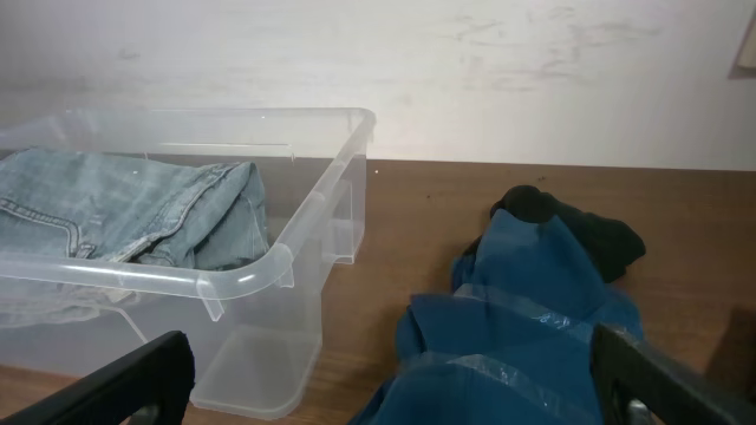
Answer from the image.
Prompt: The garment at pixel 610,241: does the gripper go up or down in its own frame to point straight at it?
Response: down

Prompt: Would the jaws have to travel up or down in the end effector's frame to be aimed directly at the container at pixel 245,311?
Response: down

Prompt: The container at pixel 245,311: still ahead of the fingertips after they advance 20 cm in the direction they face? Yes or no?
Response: No.

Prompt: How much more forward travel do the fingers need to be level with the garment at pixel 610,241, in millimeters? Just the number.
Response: 237

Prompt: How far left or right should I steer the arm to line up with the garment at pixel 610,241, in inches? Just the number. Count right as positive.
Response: 8.5

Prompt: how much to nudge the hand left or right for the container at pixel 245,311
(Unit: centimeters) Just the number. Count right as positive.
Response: -6.9

